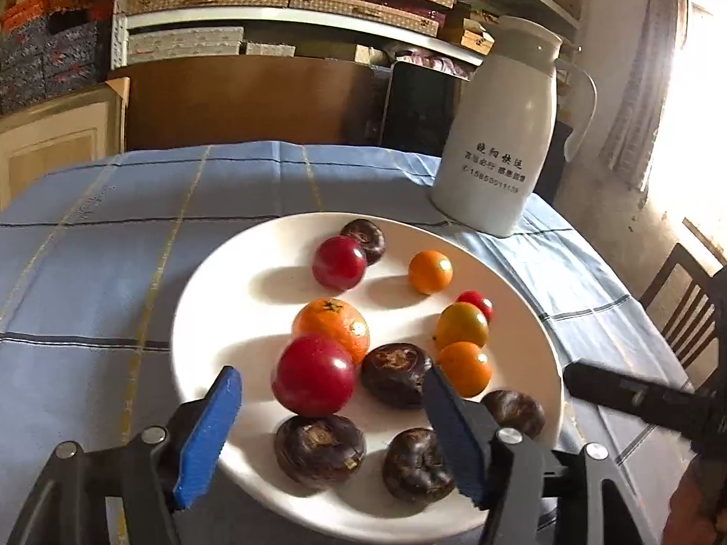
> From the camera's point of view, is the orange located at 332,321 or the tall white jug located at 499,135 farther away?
the tall white jug
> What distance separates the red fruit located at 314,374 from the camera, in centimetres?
about 13.4 centimeters
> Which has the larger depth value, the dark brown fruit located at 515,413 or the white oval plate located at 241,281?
the white oval plate
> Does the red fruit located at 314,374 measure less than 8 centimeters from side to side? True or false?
true
